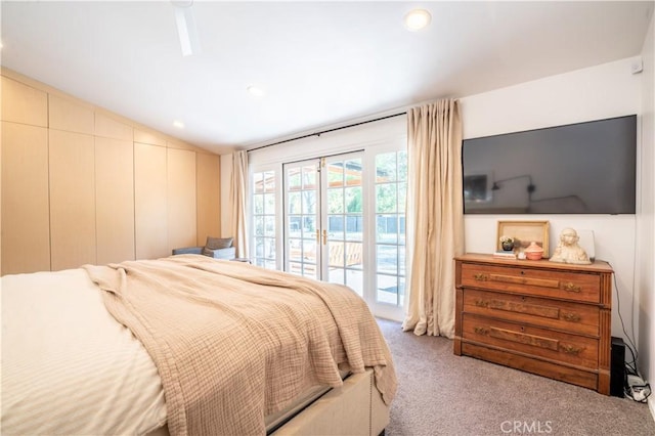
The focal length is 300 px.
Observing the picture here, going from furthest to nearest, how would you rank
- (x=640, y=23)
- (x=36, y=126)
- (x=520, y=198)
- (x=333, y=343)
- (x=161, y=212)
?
(x=161, y=212)
(x=36, y=126)
(x=520, y=198)
(x=640, y=23)
(x=333, y=343)

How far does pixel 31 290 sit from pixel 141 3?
2185 millimetres

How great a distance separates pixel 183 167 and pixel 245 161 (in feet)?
3.37

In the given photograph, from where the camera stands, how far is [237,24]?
234cm

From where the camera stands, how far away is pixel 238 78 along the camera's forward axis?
3062mm

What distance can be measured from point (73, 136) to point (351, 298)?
4.38 m

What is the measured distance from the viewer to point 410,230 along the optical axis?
3.21 meters

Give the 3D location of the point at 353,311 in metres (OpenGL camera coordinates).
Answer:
(0.14, -0.49, -1.54)

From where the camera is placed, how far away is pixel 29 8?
2.49m

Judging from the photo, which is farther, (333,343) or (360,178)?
(360,178)

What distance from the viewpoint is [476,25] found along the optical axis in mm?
2049

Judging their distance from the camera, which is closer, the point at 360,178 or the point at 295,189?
the point at 360,178

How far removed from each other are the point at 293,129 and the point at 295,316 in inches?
131

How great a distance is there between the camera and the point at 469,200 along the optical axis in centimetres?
288

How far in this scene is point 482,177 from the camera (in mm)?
2803

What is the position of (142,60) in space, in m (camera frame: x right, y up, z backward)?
(-1.87, 1.59, -2.98)

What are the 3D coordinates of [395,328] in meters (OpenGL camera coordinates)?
(0.74, -1.20, -3.21)

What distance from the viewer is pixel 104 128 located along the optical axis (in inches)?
162

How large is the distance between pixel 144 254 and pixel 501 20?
5.04 meters

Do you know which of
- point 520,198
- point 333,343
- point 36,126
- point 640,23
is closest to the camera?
point 333,343

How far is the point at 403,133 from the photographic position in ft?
10.9

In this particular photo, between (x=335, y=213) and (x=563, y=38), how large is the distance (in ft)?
8.91
